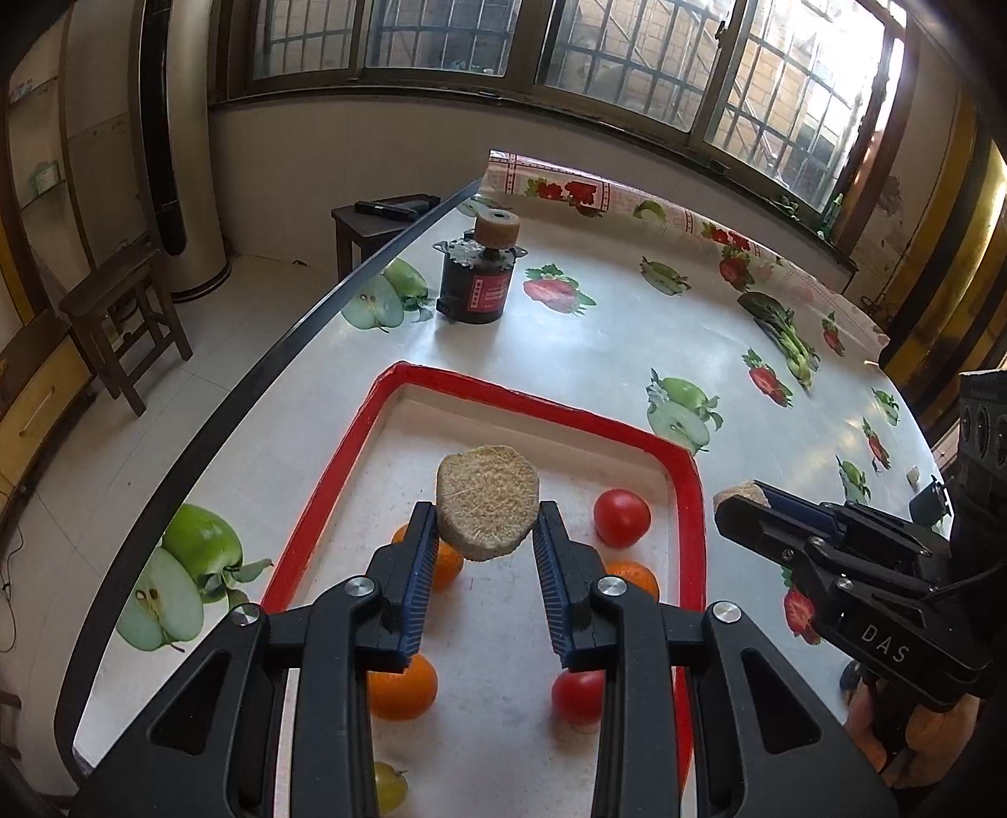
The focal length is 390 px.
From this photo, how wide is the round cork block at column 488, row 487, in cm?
3.0
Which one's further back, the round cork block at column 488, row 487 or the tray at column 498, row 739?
tray
